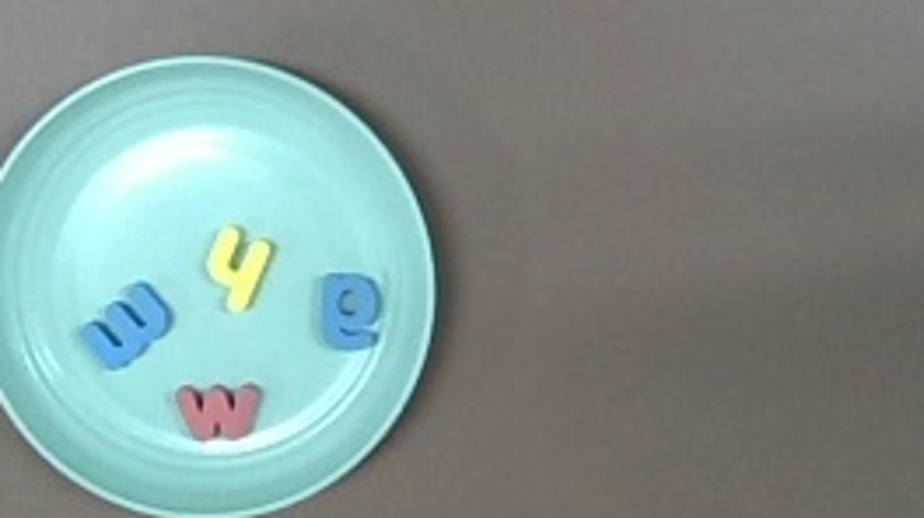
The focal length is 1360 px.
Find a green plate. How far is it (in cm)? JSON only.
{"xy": [201, 295], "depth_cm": 59.9}
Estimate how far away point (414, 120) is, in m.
0.597
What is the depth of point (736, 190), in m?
0.595
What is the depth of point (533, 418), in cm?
60.0
